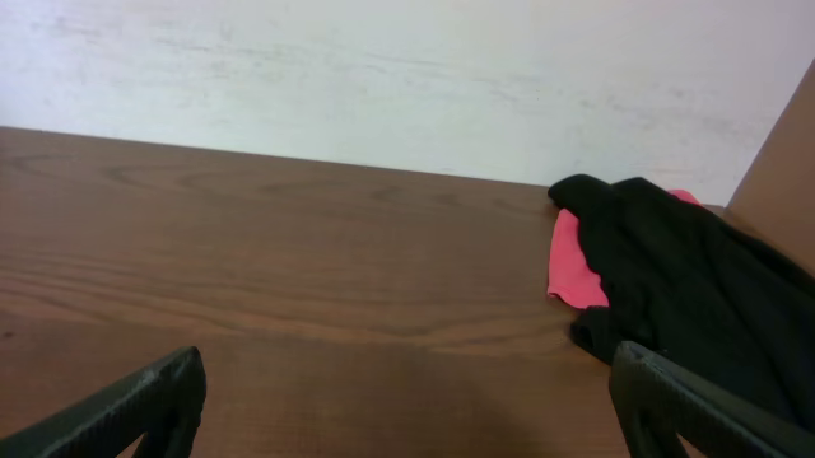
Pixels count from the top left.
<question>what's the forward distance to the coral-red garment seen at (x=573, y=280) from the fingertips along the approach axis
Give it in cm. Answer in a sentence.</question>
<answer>The axial distance from the jaws to the coral-red garment seen at (x=573, y=280) is 28.2 centimeters.</answer>
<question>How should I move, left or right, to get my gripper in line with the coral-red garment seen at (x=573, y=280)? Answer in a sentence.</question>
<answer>The side of the gripper that the coral-red garment seen at (x=573, y=280) is on is the right.</answer>
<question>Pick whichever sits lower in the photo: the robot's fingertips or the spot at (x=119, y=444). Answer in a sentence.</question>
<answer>The spot at (x=119, y=444) is lower in the photo.</answer>
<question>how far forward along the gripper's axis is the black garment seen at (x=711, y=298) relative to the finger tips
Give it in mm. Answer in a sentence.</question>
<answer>Measured along the approach axis, the fingertips are short of the black garment seen at (x=711, y=298) by 250 millimeters.</answer>
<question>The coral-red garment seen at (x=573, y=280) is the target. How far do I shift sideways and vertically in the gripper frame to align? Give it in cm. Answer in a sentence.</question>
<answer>The in-plane displacement from the gripper axis to the coral-red garment seen at (x=573, y=280) amounts to 16.8 centimeters right and 14.8 centimeters down.</answer>
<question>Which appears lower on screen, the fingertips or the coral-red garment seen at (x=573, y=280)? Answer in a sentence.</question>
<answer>The fingertips are lower in the frame.</answer>
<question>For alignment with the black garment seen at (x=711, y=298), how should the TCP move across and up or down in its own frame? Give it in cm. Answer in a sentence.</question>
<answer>The in-plane displacement from the gripper axis to the black garment seen at (x=711, y=298) amounts to 28.5 centimeters right and 14.7 centimeters down.</answer>
